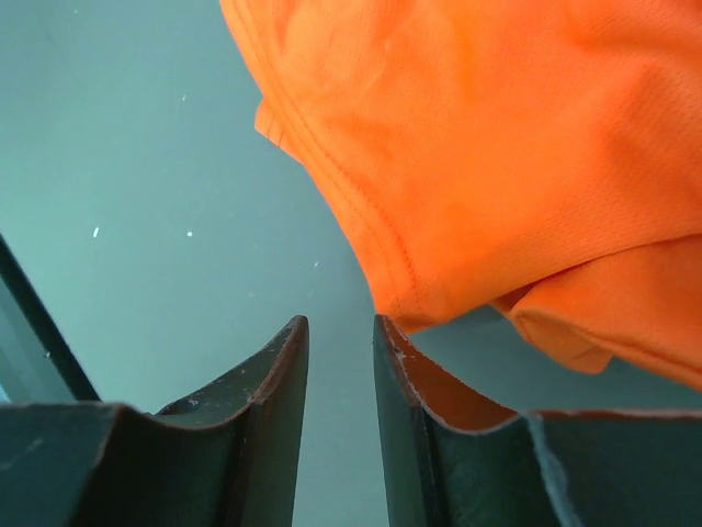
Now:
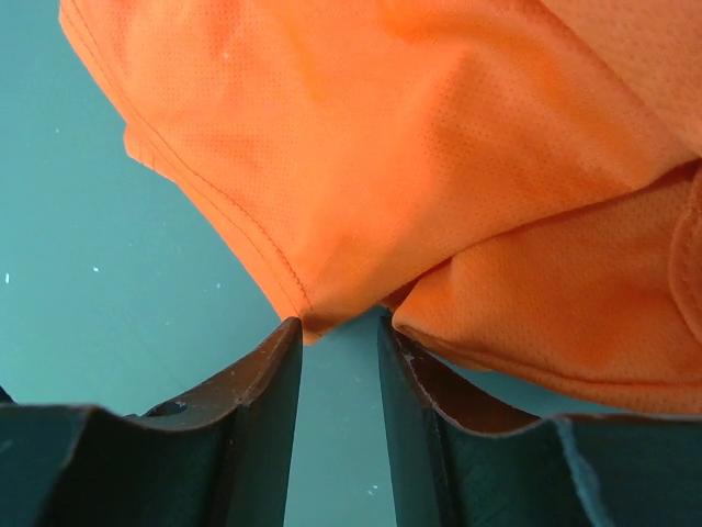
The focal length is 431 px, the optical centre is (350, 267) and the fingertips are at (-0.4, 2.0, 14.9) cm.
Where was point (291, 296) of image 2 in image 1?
[398, 284]
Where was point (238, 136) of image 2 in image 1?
[378, 124]
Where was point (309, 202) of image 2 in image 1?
[442, 194]
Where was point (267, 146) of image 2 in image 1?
[406, 136]
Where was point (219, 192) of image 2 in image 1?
[346, 175]
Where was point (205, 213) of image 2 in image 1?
[329, 192]
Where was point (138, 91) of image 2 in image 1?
[290, 70]
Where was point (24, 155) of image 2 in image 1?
[149, 118]
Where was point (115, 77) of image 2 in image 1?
[268, 54]
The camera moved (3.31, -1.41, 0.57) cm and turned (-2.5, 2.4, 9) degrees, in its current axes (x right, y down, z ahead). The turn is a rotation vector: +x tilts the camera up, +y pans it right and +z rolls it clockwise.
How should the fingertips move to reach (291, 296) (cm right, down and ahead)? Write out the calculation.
Same point in image 1: (398, 284)
Lens distortion: small
Without the rotation = (398, 284) rotated by (2.5, -2.4, -9) degrees = (380, 259)
Shift in x = 380 − 291 = 89 px
Pixels from centre = 380 − 350 = 30 px
Depth = (focal length × move right − pixels from centre × move ahead) / shift = (431 × 3.31 − 30 × 0.57) / 89 = (1426.61 − 17.1) / 89 = 1409.51 / 89 = 15.8 cm
Right of the camera = (x − centre x) × depth / focal length = (291 − 350) × 15.8 / 431 = -2.2 cm
Down from the camera = (y − centre y) × depth / focal length = (296 − 267) × 15.8 / 431 = 1.1 cm
Offset = (right, down, depth) − fingertips = (-2.2, 1.1, 15.8) − (-0.4, 2.0, 14.9) = (-1.8, -0.9, 0.9) cm
Would the fingertips close on that exact spot? maybe
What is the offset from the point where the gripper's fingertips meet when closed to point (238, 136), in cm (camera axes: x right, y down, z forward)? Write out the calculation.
Same point in image 1: (378, 124)
Lens distortion: small
Without the rotation = (378, 124) rotated by (2.5, -2.4, -9) degrees = (336, 102)
Shift in x = 336 − 238 = 98 px
Pixels from centre = 336 − 350 = -14 px
Depth = (focal length × move right − pixels from centre × move ahead) / shift = (431 × 3.31 − (-14) × 0.57) / 98 = (1426.61 − (-7.98)) / 98 = 1434.59 / 98 = 14.6 cm
Right of the camera = (x − centre x) × depth / focal length = (238 − 350) × 14.6 / 431 = -3.8 cm
Down from the camera = (y − centre y) × depth / focal length = (136 − 267) × 14.6 / 431 = -4.4 cm
Offset = (right, down, depth) − fingertips = (-3.8, -4.4, 14.6) − (-0.4, 2.0, 14.9) = (-3.4, -6.4, -0.3) cm
Would the fingertips close on that exact spot? no
